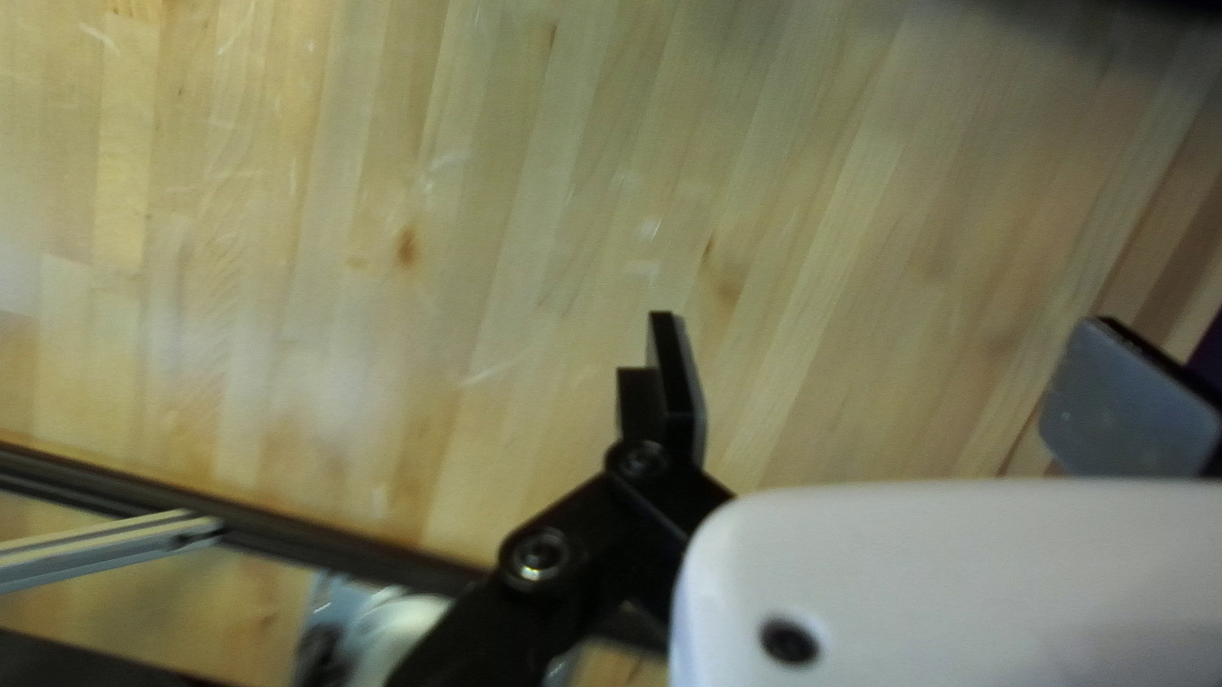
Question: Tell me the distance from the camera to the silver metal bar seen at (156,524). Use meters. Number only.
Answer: 0.410

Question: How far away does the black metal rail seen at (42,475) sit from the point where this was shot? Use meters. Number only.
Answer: 0.419

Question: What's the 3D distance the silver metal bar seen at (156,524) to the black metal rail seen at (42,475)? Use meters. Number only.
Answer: 0.083

